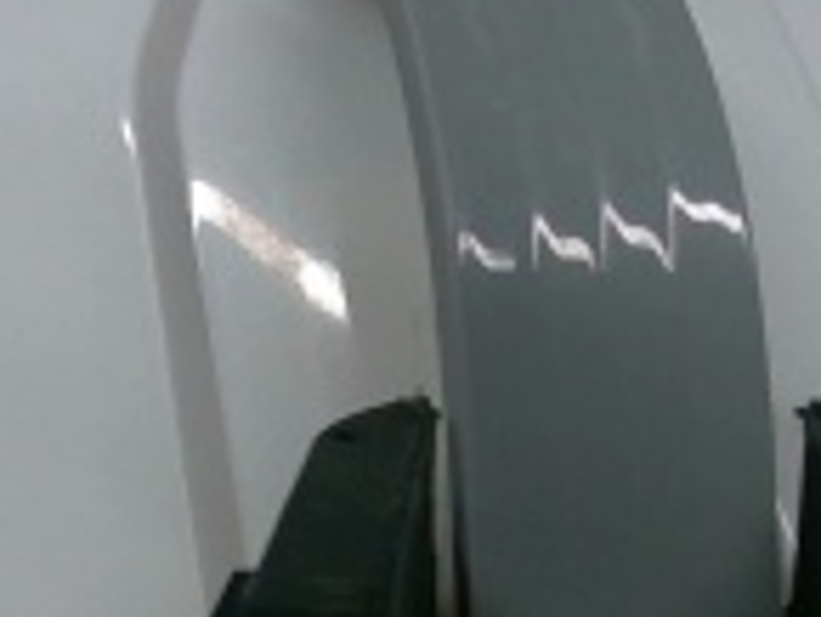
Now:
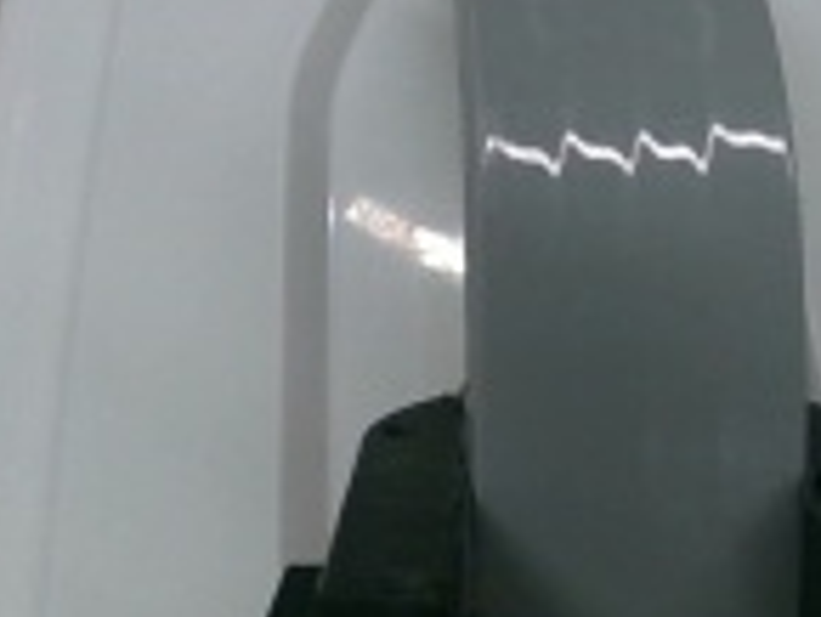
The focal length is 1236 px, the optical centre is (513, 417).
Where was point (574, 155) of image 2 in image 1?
moved
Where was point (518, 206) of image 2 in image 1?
moved
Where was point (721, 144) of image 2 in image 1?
moved
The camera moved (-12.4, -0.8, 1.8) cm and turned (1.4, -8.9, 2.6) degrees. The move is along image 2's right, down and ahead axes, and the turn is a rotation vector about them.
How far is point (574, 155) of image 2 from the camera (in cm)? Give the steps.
Match in image 1: it moved, so can't triangulate
Depth: about 9.0 cm
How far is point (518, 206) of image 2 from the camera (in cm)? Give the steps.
Match in image 1: it moved, so can't triangulate
Depth: about 8.9 cm
